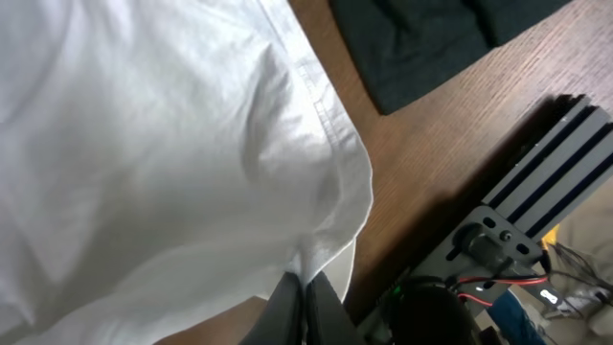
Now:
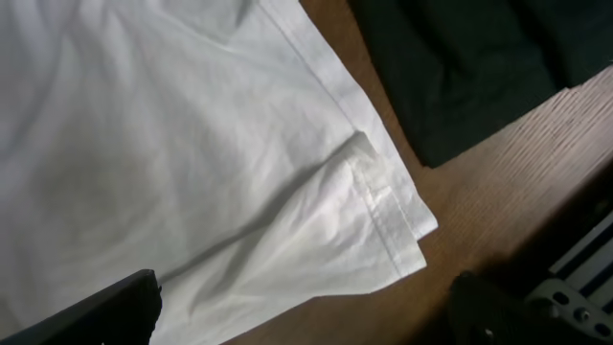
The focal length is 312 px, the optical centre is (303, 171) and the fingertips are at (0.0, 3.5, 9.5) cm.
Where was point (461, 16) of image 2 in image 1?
out of view
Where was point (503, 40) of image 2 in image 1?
[443, 5]
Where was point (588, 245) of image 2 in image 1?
[513, 179]
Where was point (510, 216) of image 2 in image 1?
[454, 158]
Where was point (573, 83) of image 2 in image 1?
[500, 42]
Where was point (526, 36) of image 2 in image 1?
[462, 2]
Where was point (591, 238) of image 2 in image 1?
[515, 172]
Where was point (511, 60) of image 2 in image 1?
[450, 23]
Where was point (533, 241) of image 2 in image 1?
[473, 181]
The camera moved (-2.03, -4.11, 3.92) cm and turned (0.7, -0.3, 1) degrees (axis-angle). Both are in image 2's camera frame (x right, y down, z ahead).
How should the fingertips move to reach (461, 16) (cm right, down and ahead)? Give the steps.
Same point in image 1: out of view, so can't triangulate
Depth by eye ≈ 18.6 cm
Right of the camera = (x - centre x) × depth / focal length = (461 - 303) × 18.6 / 312 = 9.4 cm
Down from the camera = (y - centre y) × depth / focal length = (16 - 171) × 18.6 / 312 = -9.2 cm
From the fingertips = (right, down, depth) - fingertips = (9.4, -9.2, 18.6) - (0.0, 3.5, 9.5) = (9.4, -12.7, 9.1) cm
Between the fingers? no
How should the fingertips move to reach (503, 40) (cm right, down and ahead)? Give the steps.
Same point in image 1: (443, 5)
Lens distortion: small
Corrected for the turn = (443, 5) rotated by (-0.7, 0.3, -1) degrees = (441, 7)
Disparity in x = 441 - 503 = -62 px
Pixels from centre = 441 - 303 = 138 px
Depth = (focal length × move right - pixels from centre × move ahead) / disparity = (312 × (-2.03) - 138 × 3.92) / (-62) = (-633.36 - 540.96) / (-62) = -1174.32 / (-62) = 18.9 cm
Right of the camera ≈ 12.3 cm
Down from the camera ≈ -8.0 cm
From the fingertips = (right, down, depth) - fingertips = (12.3, -8.0, 18.9) - (0.0, 3.5, 9.5) = (12.3, -11.5, 9.4) cm
Between the fingers? no
